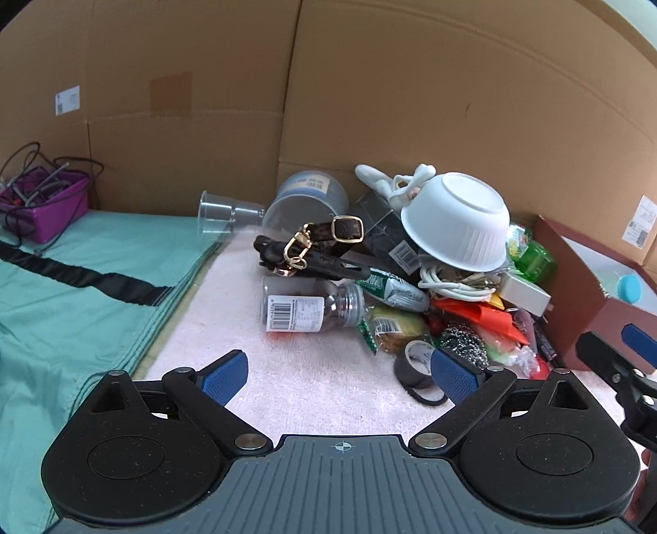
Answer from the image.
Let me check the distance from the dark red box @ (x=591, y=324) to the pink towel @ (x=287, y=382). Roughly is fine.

30 centimeters.

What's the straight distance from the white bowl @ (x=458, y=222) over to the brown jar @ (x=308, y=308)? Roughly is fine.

15 centimeters.

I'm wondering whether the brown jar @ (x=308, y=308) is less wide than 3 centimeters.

No.

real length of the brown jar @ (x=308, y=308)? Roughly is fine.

9 centimeters.

